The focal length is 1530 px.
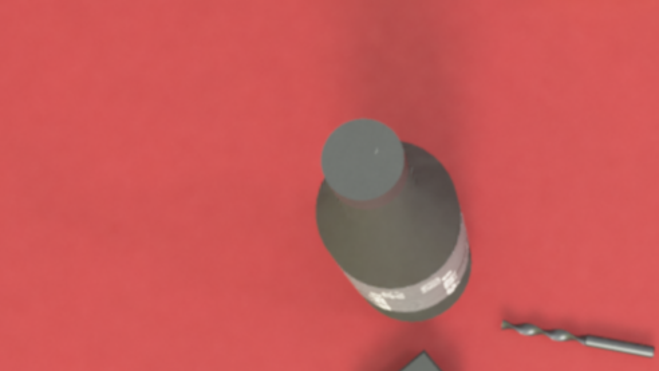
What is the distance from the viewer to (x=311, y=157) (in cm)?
78.9

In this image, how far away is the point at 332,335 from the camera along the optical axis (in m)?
0.768

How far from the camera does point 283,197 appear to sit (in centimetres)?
78.6

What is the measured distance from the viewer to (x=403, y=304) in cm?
70.1

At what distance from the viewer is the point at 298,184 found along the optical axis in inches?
30.97

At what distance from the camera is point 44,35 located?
82.2cm

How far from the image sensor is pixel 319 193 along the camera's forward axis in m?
0.637

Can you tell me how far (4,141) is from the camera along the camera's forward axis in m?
0.812

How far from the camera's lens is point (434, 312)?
749mm
